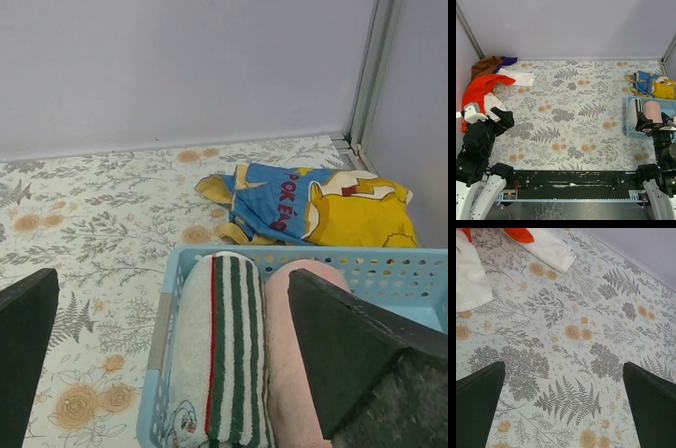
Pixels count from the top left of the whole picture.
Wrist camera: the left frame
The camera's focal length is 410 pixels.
left/right distance from the fingertips to the blue-yellow towel located at (x=321, y=202)
A: left 19.3 cm B: right 19.3 cm
Answer: B
How far is the blue-yellow towel located at (x=321, y=202) beyond where the jaws currently end, along the gripper axis?
A: 28.5 cm B: 49.5 cm
Answer: A
